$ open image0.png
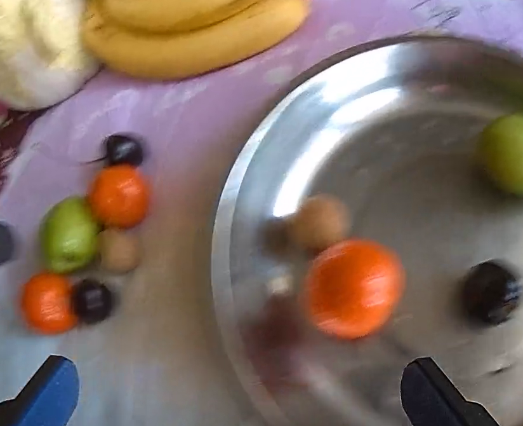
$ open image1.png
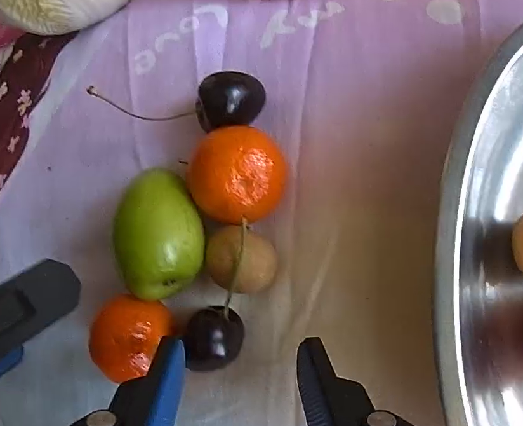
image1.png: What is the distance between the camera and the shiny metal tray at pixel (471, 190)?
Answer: 11.2 cm.
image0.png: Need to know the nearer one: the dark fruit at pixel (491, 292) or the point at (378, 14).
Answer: The dark fruit at pixel (491, 292).
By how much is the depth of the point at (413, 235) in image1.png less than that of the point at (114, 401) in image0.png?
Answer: 4.0 cm.
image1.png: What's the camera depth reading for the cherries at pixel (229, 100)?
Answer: 14.9 cm.
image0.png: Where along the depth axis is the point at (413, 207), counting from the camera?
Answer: 18.9 cm.
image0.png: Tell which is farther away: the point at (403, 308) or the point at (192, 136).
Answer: The point at (192, 136).
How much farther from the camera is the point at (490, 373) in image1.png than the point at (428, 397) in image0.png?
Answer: 3.2 cm.
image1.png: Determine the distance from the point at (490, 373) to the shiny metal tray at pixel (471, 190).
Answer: 6.7 cm.
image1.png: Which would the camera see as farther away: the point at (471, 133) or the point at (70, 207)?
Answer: The point at (70, 207).
